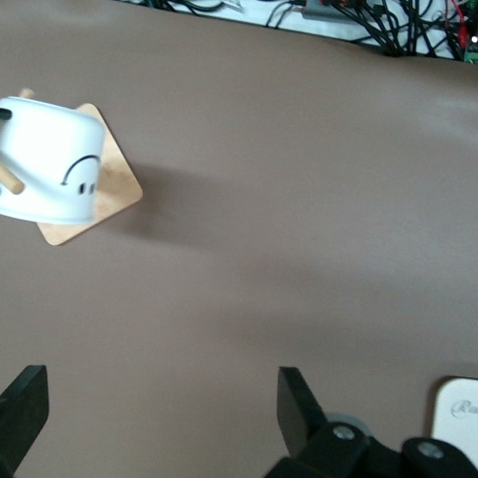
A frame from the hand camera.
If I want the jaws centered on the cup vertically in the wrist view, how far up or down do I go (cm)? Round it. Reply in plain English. Should be 12 centimeters up.
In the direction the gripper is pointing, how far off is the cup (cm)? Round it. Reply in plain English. 14 centimeters ahead.
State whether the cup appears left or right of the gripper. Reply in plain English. It's left for the cup.
